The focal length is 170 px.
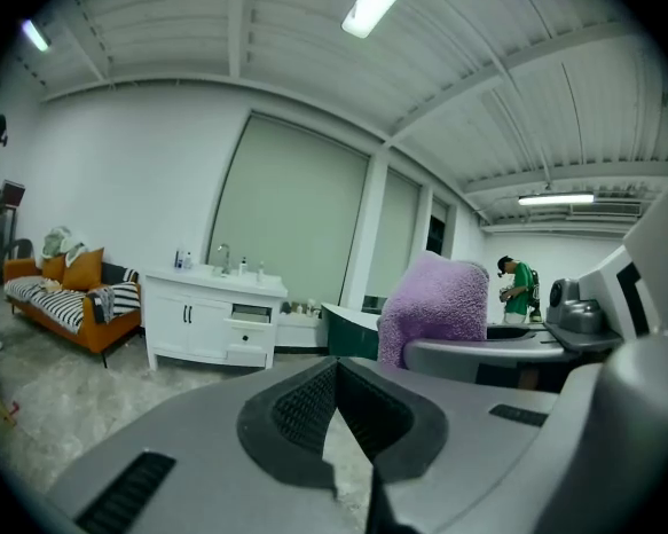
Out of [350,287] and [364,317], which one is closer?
[364,317]

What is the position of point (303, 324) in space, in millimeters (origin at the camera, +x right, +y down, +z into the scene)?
(-327, 610, 1746)

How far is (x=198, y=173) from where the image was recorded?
1232 millimetres

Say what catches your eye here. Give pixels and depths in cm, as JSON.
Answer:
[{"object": "cloth", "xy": [434, 308], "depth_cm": 10.8}, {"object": "white sink cabinet", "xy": [212, 321], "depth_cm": 100.4}]

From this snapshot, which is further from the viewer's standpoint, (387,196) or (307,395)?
(387,196)

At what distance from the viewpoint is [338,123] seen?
5.565ft

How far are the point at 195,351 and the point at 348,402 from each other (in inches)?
56.05

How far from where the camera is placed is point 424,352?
0.098m

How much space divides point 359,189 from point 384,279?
1.238 m

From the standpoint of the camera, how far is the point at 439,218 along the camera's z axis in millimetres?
2781

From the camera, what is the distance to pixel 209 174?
1.272m

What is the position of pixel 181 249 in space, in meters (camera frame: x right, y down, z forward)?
(-1.196, -0.149, 1.101)

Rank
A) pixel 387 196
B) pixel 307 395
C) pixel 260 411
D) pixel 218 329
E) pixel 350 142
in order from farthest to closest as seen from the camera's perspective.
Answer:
pixel 387 196
pixel 350 142
pixel 218 329
pixel 307 395
pixel 260 411

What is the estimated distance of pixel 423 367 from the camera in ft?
0.316

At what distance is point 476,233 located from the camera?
306.9 centimetres

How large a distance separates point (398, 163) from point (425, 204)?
0.755 m

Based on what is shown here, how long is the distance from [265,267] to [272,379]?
1801 millimetres

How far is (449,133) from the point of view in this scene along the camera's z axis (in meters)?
1.587
